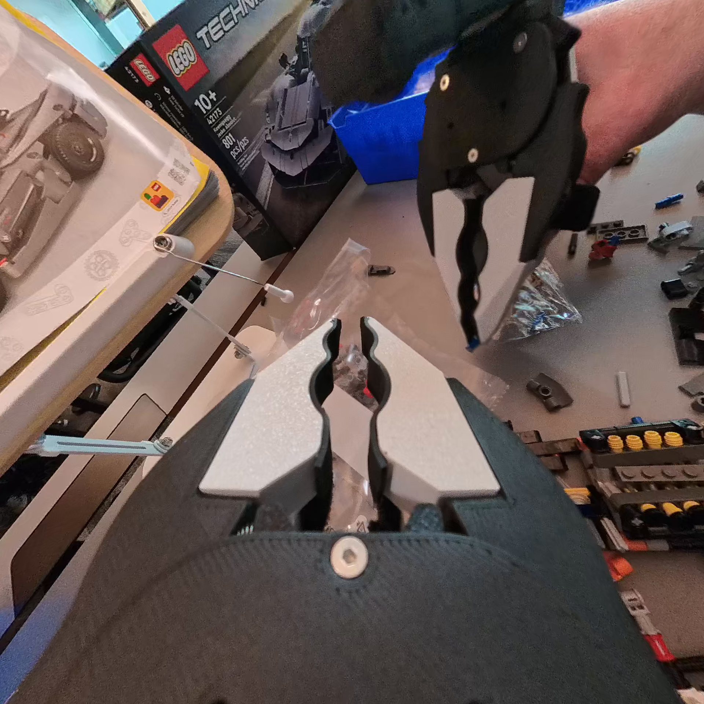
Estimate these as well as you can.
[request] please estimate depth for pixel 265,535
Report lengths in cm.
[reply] 5.2 centimetres
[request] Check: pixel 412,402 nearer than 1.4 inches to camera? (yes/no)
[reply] no
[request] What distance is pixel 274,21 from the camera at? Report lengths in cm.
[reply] 35.8 centimetres
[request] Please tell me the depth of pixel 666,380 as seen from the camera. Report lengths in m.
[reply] 0.186 metres
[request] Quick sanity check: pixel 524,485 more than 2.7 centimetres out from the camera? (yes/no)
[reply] yes
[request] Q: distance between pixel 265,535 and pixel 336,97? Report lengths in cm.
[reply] 15.0 centimetres
